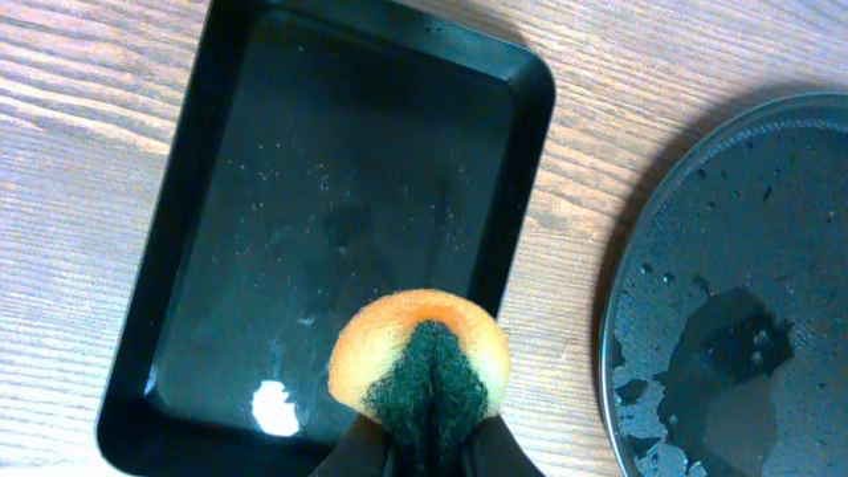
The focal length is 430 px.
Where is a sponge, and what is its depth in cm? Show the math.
Location: (419, 359)
Opposite edges: (377, 421), (485, 313)
Size in the image = sqrt((485 - 377)^2 + (421 - 313)^2) = 153 px
Physical size ≈ 2.8 cm
Distance from the camera = focal length * physical size / size in the image = 430 * 2.8 / 153 = 7.9 cm
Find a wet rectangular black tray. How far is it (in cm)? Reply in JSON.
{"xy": [363, 126], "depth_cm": 26.4}
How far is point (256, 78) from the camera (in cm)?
25.1
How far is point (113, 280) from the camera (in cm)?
24.3
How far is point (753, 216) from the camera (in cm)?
31.9
